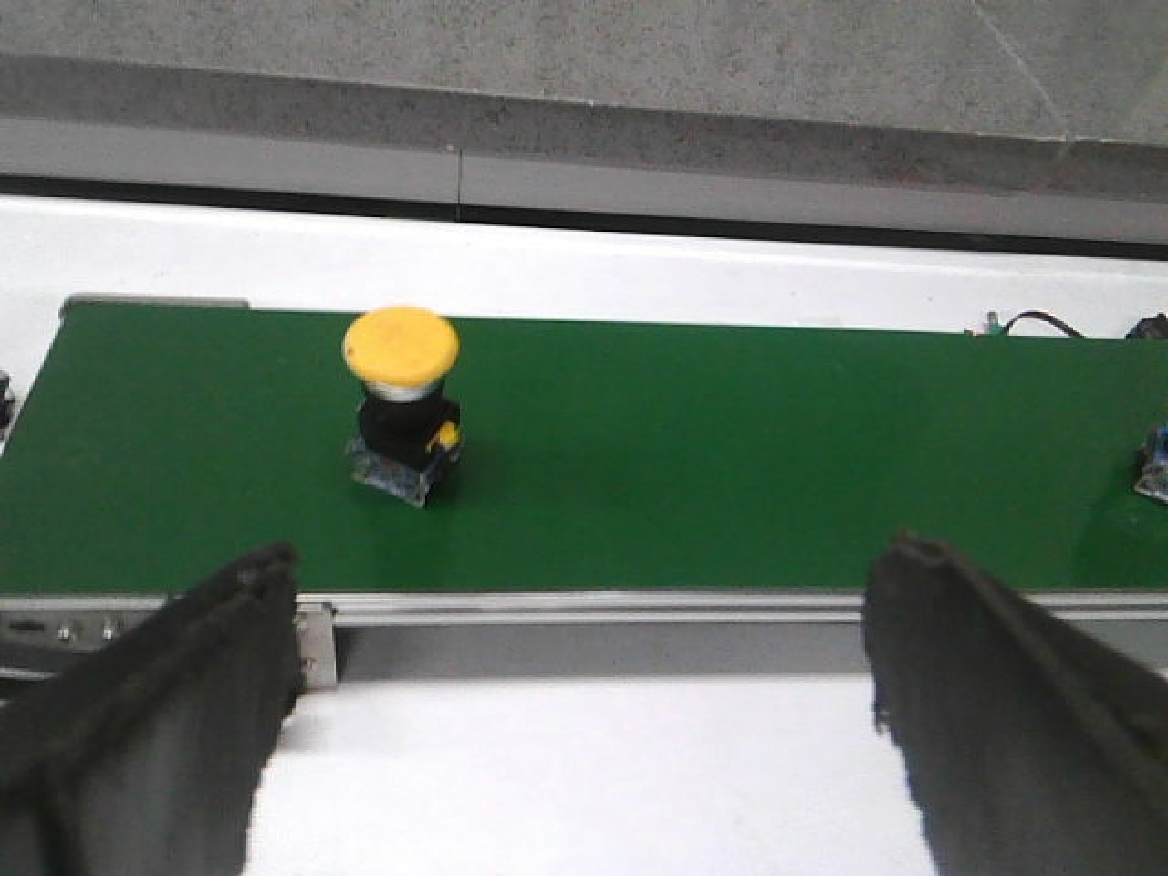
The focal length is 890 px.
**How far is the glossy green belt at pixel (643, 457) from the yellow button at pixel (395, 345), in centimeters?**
12.6

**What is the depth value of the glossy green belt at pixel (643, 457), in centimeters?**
37.8

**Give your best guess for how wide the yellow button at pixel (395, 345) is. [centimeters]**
3.8

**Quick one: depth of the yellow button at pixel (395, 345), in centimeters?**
29.8

